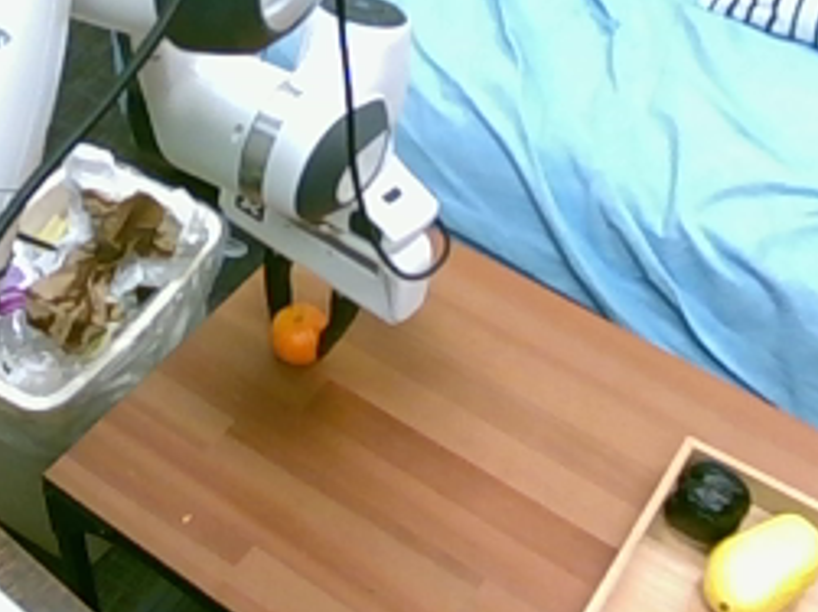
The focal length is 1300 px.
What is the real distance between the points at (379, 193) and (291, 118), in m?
0.149
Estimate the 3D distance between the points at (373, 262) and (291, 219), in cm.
8.4
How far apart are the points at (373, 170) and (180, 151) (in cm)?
14.0
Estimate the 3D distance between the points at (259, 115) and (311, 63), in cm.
5.7
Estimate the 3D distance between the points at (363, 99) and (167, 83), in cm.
14.2
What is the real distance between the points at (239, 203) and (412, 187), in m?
0.165
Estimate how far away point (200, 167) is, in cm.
93.2
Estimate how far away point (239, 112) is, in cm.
90.5
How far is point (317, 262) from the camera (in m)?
1.088
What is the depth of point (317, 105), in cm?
89.7
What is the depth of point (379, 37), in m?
0.925
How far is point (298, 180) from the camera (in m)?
0.895
